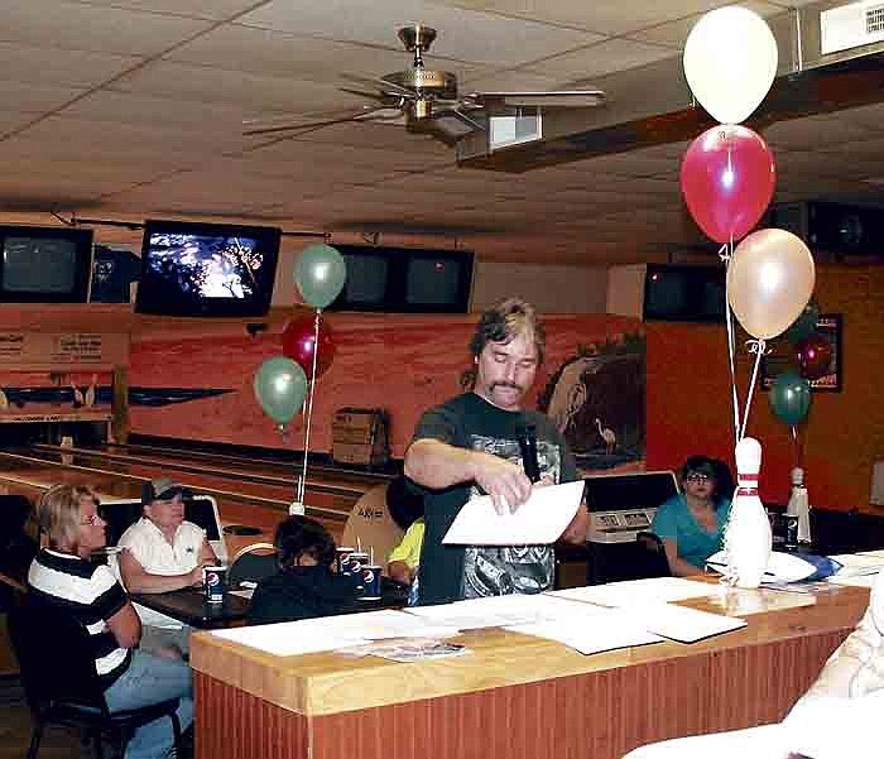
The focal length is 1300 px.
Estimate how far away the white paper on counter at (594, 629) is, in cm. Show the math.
Endpoints: (508, 629), (662, 639)
Physical size ≈ 25.9 cm
Size in pixels = √((662 − 508)² + (639 − 629)²) = 154 px
Depth = focal length × physical size / size in pixels = 1300 × 25.9 / 154 = 218.6 cm
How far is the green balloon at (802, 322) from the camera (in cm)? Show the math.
Endpoints: (817, 305), (788, 342)
Physical size ≈ 24.9 cm
Size in pixels = √((817 − 788)² + (342 − 305)²) = 47 px
Depth = focal length × physical size / size in pixels = 1300 × 24.9 / 47 = 688.7 cm
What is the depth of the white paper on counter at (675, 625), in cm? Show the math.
Endpoints: (621, 608), (729, 632)
Physical size ≈ 19.3 cm
Size in pixels = √((729 − 621)² + (632 − 608)²) = 111 px
Depth = focal length × physical size / size in pixels = 1300 × 19.3 / 111 = 226.0 cm
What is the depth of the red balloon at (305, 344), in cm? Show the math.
Endpoints: (309, 313), (309, 378)
Physical size ≈ 31.1 cm
Size in pixels = 378 − 313 = 65 px
Depth = focal length × physical size / size in pixels = 1300 × 31.1 / 65 = 622.0 cm
